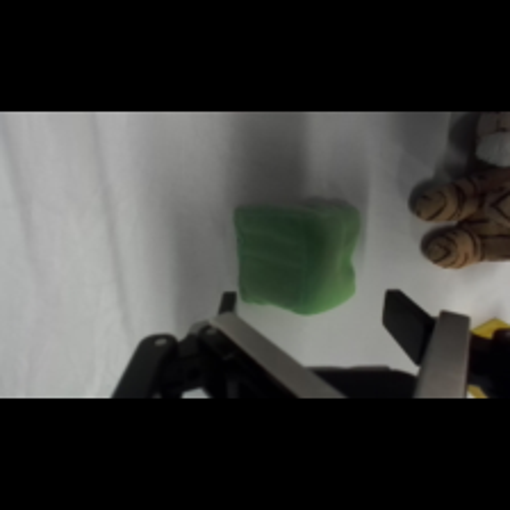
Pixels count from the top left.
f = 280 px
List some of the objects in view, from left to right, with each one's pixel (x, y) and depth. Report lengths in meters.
1. green block: [297, 260]; 0.188 m
2. brown striped plush toy: [479, 203]; 0.201 m

